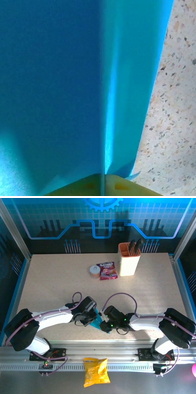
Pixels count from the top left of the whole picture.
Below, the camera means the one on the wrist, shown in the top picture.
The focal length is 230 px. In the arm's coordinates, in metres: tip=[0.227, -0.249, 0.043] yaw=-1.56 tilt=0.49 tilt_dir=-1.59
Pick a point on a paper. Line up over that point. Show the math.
Paper: pixel (41, 80)
Where the gripper would land: (75, 144)
Error right in the picture ≈ -0.013 m
Error up in the picture ≈ 0.037 m
Picture right, in the arm's axes = (cos(yaw), sin(yaw)) = (cos(-1.56), sin(-1.56)) = (0.011, -1.000)
Picture up, in the arm's axes = (-sin(yaw), cos(yaw)) = (1.000, 0.011)
Move = error right × picture right + error up × picture up = -0.013 × (0.011, -1.000) + 0.037 × (1.000, 0.011) = (0.037, 0.013) m
Target = tip + move = (0.227, -0.249) + (0.037, 0.013) = (0.264, -0.236) m
Distance to move = √(0.037² + 0.013²) = 0.039 m
Lined up before moving (within 0.02 m)? 0.039 ≥ 0.02, so no
